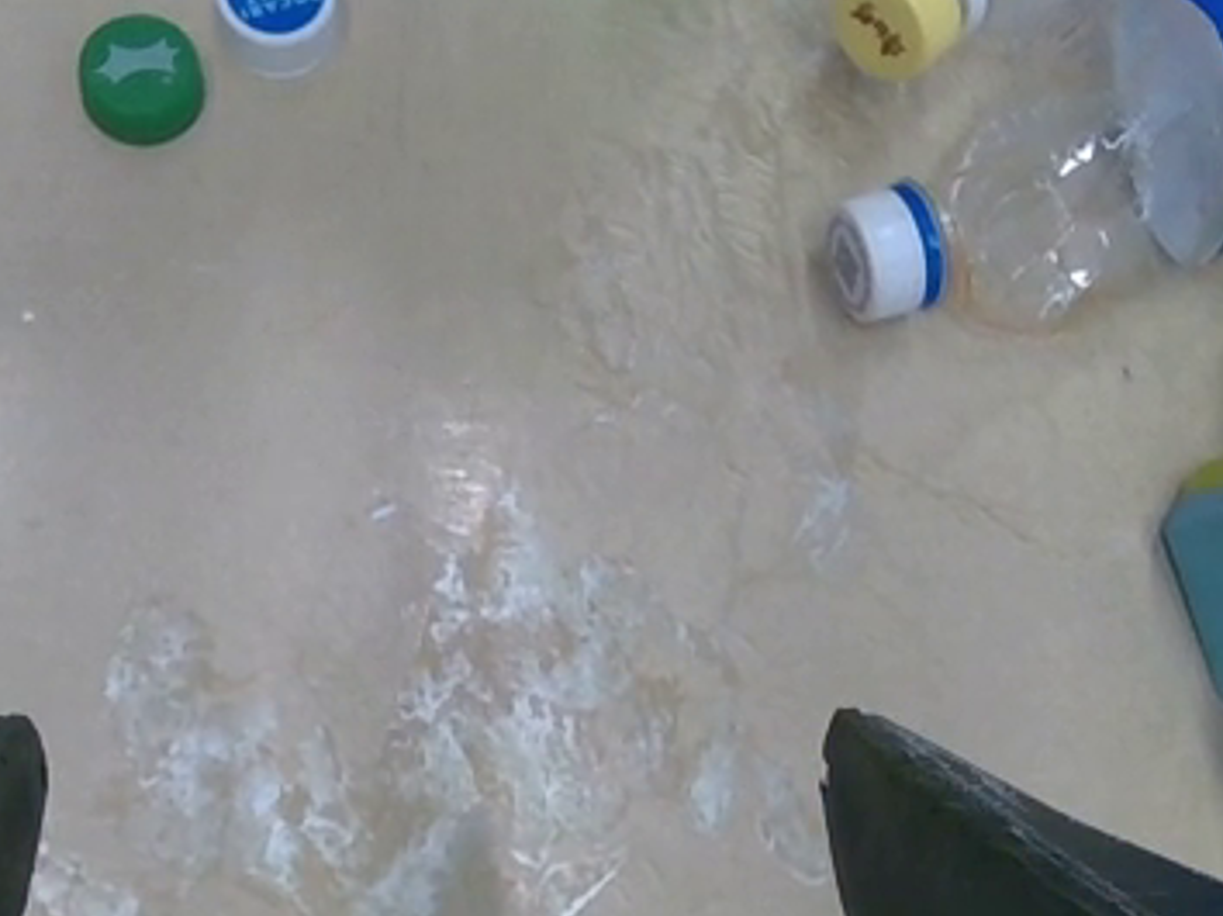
### Would the NumPy slice img[:, img.shape[1] // 2:] include the white cap at x=886, y=236?
yes

### If the camera had to face the yellow cap at x=903, y=12 squarely, which way would it rotate, right or left?
right

